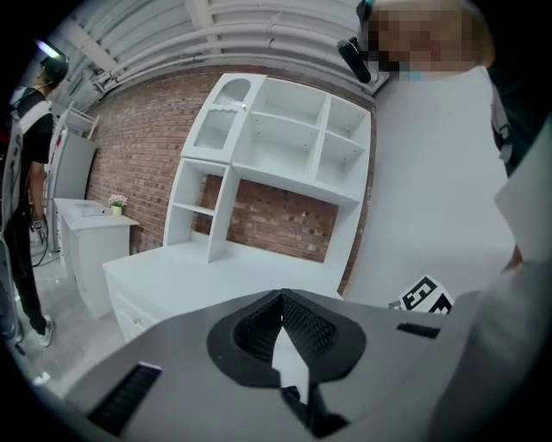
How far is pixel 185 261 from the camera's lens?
0.535 meters

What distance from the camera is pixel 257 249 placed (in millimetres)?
812

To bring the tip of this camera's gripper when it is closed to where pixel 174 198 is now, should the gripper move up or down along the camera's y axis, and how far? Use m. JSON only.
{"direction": "up", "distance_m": 0.174}

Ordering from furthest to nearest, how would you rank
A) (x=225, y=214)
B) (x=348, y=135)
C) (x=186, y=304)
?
(x=348, y=135) → (x=225, y=214) → (x=186, y=304)

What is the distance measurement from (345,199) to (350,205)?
0.085 meters

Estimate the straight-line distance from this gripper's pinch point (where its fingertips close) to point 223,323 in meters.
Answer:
0.066

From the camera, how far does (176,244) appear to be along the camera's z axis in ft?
2.127

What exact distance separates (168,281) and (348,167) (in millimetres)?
1119

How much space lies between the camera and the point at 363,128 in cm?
64.4

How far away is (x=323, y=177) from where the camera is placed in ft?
2.753

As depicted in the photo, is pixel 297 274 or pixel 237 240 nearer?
pixel 297 274

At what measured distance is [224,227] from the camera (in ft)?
2.417

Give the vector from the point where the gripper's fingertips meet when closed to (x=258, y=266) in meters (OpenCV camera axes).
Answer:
(-0.117, 0.213, 0.622)

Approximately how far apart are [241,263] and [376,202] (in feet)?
3.576

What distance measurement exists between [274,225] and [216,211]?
16.76 inches

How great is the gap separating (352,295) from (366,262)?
0.297 m

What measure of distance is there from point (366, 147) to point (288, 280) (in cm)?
87.3

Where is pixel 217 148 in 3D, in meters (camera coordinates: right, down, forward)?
(-0.306, -0.377, 0.591)

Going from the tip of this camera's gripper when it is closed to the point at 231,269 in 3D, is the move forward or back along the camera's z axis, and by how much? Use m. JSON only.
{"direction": "forward", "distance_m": 0.500}

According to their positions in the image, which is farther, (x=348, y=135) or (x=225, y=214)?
(x=348, y=135)

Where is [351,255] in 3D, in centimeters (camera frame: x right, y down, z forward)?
(61.5, 28.5, 97.3)

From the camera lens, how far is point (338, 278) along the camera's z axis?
636 millimetres

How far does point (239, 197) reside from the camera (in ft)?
2.905

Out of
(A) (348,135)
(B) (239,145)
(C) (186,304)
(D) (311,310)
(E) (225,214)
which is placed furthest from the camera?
(A) (348,135)

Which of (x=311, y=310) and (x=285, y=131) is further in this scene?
(x=285, y=131)

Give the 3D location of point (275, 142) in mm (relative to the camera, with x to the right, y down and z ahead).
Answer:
(-9, -537, 810)

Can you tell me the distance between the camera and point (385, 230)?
0.758 metres
